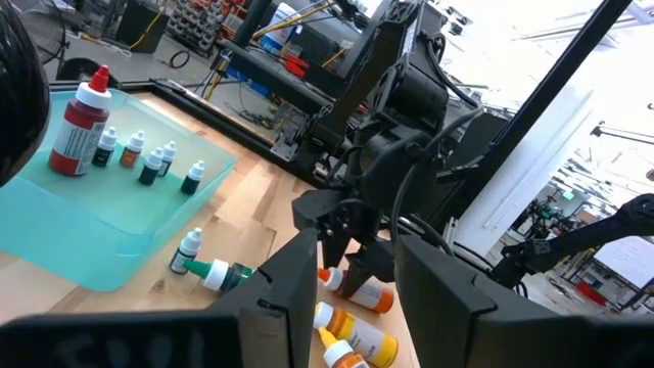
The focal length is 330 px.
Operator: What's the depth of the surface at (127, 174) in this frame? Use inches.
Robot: That's 17.1 inches.
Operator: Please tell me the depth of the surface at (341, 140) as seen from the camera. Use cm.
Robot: 74.4 centimeters or so.
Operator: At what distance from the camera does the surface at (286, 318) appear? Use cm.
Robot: Maybe 6.0 centimeters.
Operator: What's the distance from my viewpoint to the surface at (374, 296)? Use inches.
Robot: Maybe 17.5 inches.
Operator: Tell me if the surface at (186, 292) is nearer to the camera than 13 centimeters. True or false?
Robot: false
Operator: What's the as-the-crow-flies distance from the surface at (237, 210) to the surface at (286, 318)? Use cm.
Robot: Just about 46.6 centimeters.
